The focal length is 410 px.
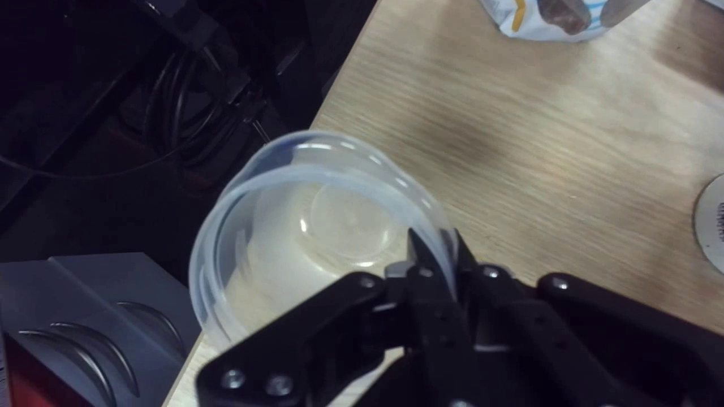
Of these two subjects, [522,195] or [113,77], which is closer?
[113,77]

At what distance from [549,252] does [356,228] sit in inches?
4.98

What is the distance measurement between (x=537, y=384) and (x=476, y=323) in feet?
0.137

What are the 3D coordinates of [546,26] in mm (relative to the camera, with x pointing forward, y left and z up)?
(233, -104, 100)

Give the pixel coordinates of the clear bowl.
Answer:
[345,226]

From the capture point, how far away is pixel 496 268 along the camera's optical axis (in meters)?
0.129

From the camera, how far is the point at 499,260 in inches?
9.85

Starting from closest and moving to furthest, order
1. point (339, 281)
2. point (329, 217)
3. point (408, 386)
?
point (408, 386), point (339, 281), point (329, 217)

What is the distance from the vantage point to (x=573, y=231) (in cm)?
25.2

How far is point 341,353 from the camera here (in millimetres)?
116

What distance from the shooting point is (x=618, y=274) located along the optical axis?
25.1 cm

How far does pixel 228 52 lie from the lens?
0.775 feet

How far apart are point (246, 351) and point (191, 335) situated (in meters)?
0.705

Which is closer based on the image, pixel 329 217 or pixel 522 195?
pixel 329 217

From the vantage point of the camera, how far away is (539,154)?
0.254 meters

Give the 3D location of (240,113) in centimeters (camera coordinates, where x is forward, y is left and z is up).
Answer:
(27.2, 8.0, 6.0)

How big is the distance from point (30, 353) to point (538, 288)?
53.5 centimetres

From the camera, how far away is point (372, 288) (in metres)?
0.117
